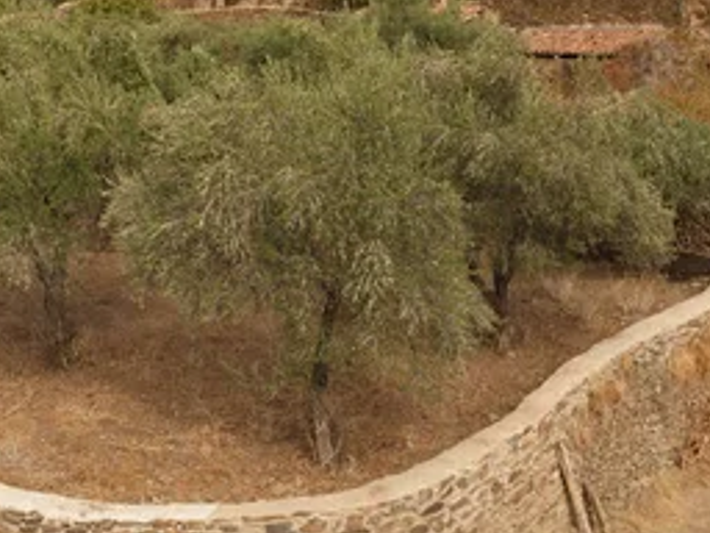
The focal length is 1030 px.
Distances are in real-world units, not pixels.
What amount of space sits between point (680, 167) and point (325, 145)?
7766 millimetres

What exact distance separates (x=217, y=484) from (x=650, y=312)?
6741mm

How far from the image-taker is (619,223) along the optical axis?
1210 centimetres

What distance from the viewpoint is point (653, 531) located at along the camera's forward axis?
10.3 metres

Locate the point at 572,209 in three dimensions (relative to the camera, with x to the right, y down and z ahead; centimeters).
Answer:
(232, -61, 1107)

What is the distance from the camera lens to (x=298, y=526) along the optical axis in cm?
740

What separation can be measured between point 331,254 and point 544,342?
4.78 meters

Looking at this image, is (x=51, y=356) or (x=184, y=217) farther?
(x=51, y=356)

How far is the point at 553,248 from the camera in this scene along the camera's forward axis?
11861mm

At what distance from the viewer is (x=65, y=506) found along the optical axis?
291 inches

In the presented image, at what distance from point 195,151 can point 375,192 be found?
1.70 m

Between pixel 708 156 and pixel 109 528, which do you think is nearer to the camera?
pixel 109 528

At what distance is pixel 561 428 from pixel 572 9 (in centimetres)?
2182

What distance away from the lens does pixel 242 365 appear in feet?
37.5

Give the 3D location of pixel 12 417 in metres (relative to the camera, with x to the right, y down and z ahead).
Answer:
(-3.44, 1.51, 10.22)

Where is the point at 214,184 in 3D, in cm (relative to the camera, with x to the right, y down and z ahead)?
(-116, -68, 844)

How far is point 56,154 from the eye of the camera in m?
10.9

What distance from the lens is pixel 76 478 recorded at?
889cm

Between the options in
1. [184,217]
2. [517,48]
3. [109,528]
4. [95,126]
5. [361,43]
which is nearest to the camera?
[109,528]

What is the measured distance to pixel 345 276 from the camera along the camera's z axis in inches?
334

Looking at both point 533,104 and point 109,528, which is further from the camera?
point 533,104

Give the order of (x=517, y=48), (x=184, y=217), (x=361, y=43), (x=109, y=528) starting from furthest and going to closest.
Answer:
(x=361, y=43) → (x=517, y=48) → (x=184, y=217) → (x=109, y=528)

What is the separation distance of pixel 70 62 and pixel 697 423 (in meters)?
9.30
